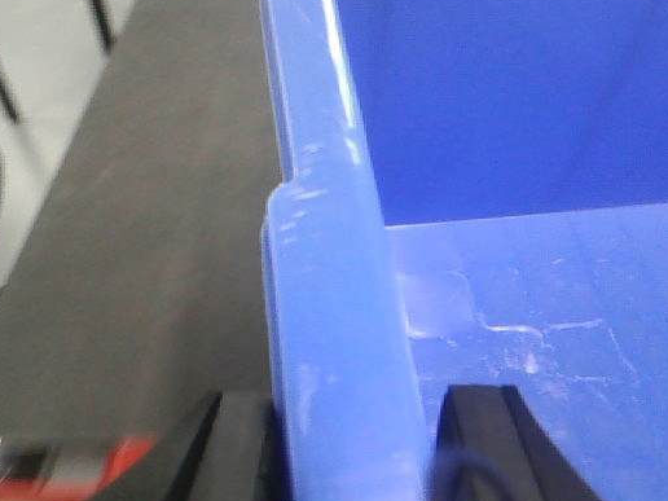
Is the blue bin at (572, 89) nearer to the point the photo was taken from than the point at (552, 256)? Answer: Yes
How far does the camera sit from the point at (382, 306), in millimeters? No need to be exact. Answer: 106 millimetres
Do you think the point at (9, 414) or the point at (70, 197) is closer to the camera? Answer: The point at (9, 414)
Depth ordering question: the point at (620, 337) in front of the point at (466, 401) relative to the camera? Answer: No
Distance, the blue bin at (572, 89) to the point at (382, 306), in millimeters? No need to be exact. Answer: 198 millimetres
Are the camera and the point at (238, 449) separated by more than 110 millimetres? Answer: No
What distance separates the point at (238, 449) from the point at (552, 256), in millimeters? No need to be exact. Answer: 268 millimetres
